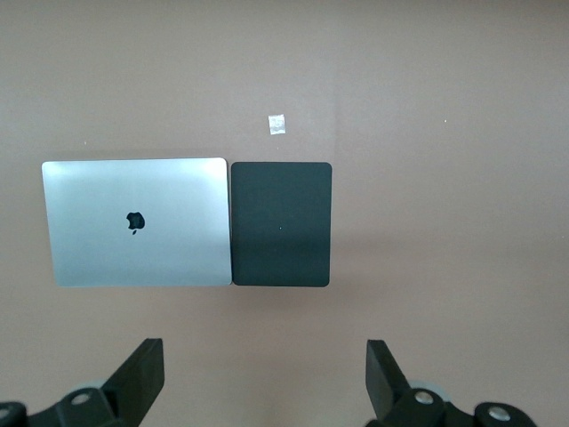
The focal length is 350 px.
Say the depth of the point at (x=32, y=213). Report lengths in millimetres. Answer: 577
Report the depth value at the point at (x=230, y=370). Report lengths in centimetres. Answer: 61.0
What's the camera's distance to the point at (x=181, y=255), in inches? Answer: 22.5
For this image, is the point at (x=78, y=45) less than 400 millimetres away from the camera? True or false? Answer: false
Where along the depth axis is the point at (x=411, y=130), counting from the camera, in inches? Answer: 21.3
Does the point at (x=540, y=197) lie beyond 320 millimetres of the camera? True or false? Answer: true
